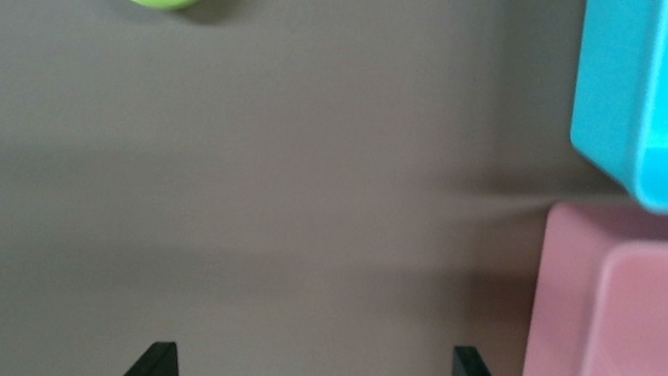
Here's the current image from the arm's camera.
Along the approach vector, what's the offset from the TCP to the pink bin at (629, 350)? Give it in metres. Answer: 0.198 m.
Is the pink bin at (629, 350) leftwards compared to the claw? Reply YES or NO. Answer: NO.
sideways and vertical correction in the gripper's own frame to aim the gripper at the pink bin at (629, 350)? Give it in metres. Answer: 0.239 m right / 0.097 m down.
